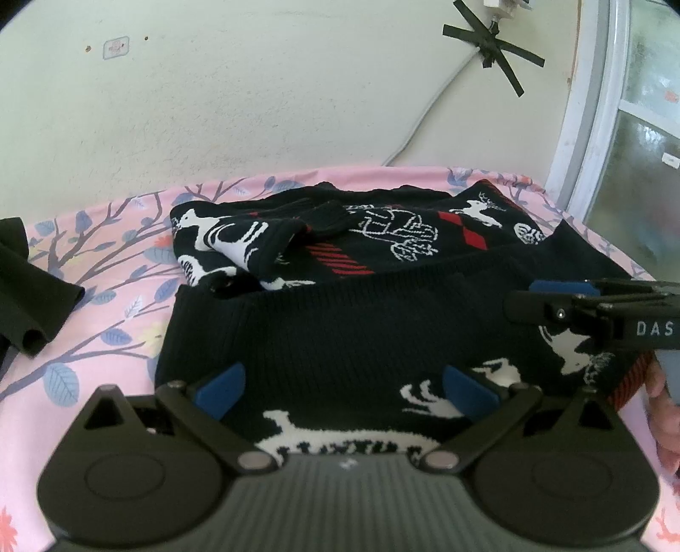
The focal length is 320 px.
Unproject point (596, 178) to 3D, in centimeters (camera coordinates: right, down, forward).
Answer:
(54.8, -24.3, 48.3)

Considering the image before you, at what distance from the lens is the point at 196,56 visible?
0.235m

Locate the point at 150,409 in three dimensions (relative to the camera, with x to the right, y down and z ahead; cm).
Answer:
(-5.9, 3.7, 7.7)

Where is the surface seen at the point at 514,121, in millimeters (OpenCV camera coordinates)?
(310, -307, 449)

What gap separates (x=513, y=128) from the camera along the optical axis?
458 millimetres

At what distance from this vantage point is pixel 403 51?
32.0 centimetres

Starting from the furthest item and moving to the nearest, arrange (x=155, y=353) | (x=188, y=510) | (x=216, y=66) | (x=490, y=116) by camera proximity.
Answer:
(x=490, y=116) → (x=216, y=66) → (x=155, y=353) → (x=188, y=510)

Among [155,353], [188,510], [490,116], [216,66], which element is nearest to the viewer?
[188,510]

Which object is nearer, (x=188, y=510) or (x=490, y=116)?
(x=188, y=510)

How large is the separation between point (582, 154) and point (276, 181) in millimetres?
644

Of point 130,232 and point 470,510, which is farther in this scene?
point 130,232

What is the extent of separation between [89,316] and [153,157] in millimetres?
211

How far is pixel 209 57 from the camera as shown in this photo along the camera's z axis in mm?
243

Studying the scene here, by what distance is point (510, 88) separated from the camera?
0.398 m

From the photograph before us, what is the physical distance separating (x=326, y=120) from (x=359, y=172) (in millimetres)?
83

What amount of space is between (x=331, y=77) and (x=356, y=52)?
0.157 ft

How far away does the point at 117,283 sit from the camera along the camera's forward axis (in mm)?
193

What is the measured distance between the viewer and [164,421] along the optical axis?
8.0 centimetres

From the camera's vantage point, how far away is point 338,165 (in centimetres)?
38.8

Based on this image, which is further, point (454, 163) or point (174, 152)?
point (454, 163)

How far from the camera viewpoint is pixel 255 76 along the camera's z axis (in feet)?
0.918

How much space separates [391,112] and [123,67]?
0.343 meters

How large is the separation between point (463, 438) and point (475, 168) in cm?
51.6
